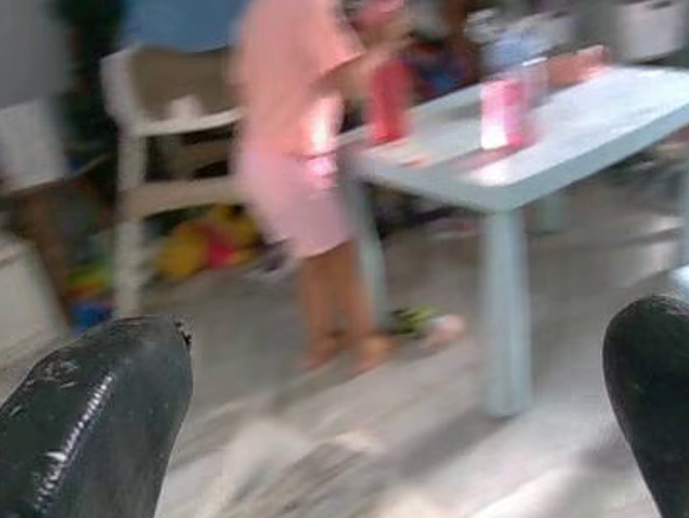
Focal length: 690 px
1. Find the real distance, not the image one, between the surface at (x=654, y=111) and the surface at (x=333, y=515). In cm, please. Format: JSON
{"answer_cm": 92.9}
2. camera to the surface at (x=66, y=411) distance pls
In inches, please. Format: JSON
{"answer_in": 2.7}
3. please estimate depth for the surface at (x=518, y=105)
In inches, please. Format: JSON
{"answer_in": 46.1}
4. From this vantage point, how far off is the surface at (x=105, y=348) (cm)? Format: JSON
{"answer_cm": 8.1}
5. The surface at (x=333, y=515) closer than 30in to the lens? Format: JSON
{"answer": false}
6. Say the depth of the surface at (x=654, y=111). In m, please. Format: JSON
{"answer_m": 1.279}
